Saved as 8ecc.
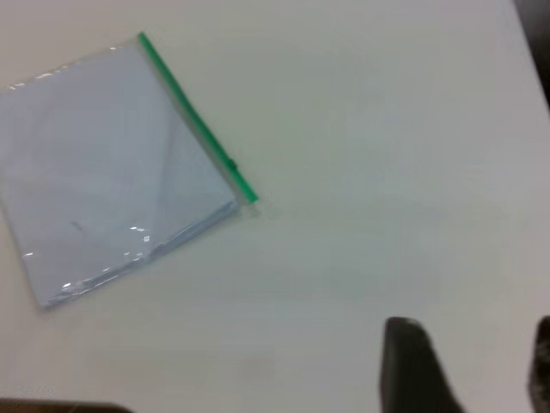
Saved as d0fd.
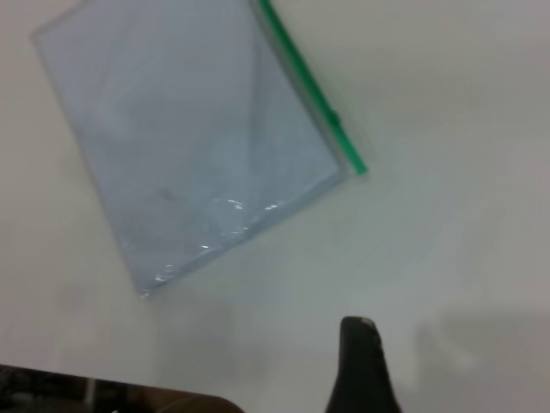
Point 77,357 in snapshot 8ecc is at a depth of 468 mm.
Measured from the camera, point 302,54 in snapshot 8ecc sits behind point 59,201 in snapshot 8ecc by 106 mm.
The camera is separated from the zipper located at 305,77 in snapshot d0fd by 476 mm.
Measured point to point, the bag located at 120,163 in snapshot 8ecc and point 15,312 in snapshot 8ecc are 183 mm apart.
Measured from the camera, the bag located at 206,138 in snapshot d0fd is 487 mm away.
